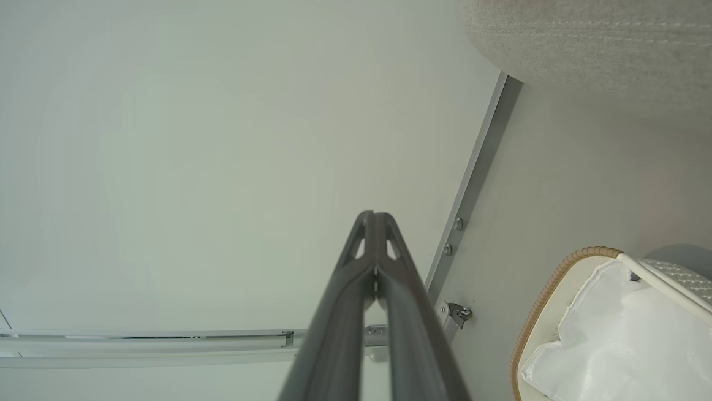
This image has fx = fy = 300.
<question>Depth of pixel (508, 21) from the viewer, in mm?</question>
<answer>Estimated at 245 mm.</answer>
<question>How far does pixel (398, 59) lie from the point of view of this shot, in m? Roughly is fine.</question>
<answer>0.59 m.</answer>
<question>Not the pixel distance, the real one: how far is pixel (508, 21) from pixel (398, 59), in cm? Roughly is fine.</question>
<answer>roughly 37 cm</answer>
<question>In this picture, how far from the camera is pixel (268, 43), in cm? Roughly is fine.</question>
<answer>55 cm or so.</answer>
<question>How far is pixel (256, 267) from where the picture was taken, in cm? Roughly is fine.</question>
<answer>Somewhere near 80 cm.</answer>
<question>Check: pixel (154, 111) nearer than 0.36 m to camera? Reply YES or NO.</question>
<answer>NO</answer>
